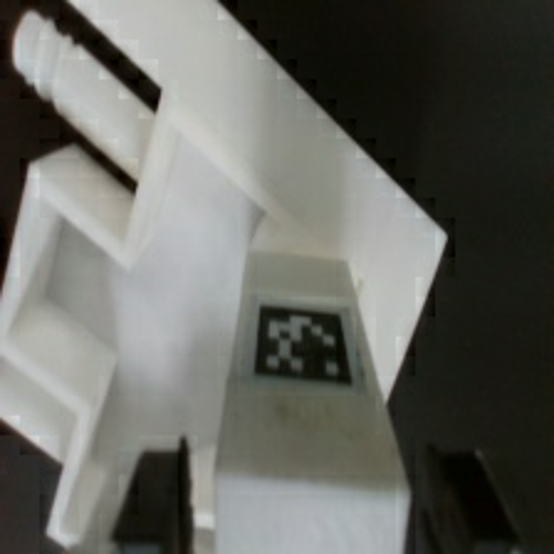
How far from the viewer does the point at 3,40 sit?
0.505 feet

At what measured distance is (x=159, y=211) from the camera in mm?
167

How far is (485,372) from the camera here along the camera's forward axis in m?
0.18

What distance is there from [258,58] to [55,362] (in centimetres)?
10.5

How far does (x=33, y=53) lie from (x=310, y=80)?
0.10 metres

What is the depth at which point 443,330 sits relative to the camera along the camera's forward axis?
0.595 feet

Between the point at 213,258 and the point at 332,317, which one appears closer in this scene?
the point at 332,317

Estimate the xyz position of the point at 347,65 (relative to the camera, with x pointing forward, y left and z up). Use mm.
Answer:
(161, -27, 48)

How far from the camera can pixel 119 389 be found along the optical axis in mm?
182

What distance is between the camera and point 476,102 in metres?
0.17

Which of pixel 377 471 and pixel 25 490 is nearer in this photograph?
pixel 377 471

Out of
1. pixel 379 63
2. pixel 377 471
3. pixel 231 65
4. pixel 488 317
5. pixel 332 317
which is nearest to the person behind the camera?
pixel 377 471

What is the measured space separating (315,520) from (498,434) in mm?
152

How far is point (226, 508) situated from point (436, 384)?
144mm

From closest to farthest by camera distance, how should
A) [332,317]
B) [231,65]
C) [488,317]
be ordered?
1. [332,317]
2. [231,65]
3. [488,317]

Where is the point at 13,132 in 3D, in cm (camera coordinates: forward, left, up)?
(16.1, 11.0, 3.3)

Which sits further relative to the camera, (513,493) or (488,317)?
(488,317)

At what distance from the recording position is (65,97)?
0.463 ft

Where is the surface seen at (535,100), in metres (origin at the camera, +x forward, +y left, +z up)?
(0.165, -0.108, 0.041)

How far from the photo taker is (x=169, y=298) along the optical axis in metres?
0.17

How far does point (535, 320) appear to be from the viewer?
0.18 m

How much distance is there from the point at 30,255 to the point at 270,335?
113 millimetres

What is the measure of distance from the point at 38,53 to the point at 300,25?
0.10 metres
